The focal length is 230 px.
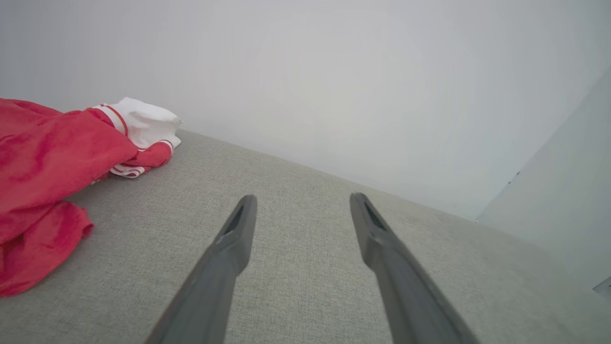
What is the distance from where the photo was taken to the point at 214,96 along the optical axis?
541 mm

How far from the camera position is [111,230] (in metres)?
0.219

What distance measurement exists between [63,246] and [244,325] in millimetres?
159

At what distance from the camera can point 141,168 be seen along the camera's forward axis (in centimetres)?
28.6

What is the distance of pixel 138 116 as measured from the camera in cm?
30.6

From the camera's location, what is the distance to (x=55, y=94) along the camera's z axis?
529 mm

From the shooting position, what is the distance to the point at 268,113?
56.5 cm

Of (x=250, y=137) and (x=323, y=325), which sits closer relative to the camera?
(x=323, y=325)

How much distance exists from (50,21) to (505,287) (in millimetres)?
930

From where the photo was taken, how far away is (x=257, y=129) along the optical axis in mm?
584

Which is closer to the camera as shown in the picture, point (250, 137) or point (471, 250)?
point (471, 250)

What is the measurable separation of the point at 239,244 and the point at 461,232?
15.23 inches

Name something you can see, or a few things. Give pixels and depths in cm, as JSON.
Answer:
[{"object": "garment", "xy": [53, 172], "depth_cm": 19.6}]

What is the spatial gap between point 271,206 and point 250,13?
1.302ft

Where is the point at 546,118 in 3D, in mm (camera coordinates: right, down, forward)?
(645, -124, 592)

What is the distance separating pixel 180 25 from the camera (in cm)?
46.7

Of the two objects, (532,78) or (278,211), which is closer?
(278,211)

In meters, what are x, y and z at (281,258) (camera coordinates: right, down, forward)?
(-0.023, 0.096, 0.238)
